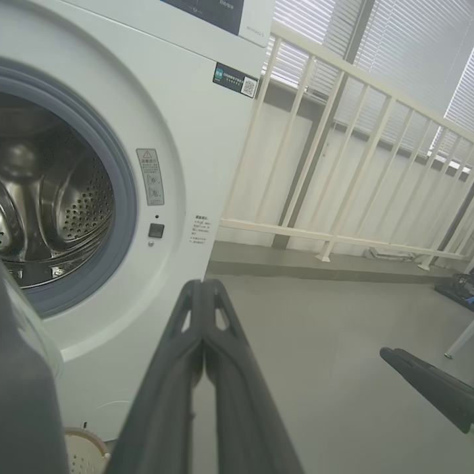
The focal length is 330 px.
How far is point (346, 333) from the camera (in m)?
1.207
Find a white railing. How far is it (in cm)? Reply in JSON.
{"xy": [419, 189], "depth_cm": 182.3}
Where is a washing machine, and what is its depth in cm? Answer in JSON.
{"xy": [99, 89], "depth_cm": 37.1}
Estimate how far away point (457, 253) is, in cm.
220.2
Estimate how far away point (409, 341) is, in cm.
126.3
